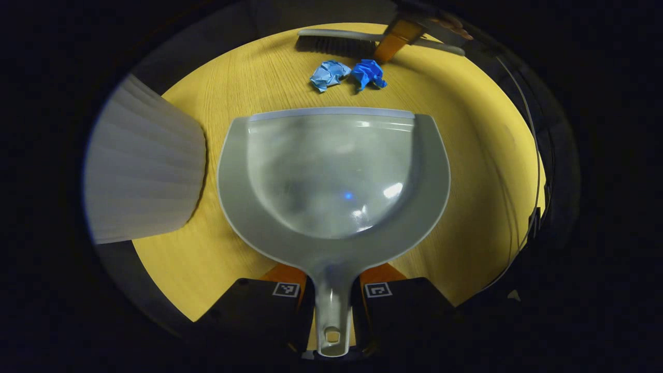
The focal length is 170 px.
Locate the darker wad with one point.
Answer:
(368, 73)

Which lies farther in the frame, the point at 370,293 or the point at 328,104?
the point at 328,104

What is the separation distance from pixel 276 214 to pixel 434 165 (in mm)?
151

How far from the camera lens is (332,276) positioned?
0.311ft

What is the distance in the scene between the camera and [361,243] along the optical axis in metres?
0.124

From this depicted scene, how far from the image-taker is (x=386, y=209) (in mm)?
140

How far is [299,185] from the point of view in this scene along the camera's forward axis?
144mm

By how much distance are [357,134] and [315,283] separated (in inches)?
5.52

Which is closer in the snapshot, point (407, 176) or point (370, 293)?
point (370, 293)

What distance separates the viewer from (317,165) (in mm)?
145

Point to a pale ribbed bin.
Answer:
(145, 166)

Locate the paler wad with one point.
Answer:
[329, 74]

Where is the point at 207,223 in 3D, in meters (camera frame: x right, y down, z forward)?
(-0.142, 0.044, 0.150)

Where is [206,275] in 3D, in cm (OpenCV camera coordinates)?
(-16.7, 13.1, 14.7)

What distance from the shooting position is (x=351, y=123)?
0.461 feet

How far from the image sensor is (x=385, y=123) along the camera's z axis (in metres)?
0.140

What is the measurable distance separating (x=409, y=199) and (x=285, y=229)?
0.371 ft

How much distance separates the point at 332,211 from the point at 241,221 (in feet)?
0.252

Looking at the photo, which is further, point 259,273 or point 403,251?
point 259,273

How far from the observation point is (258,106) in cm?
15.6
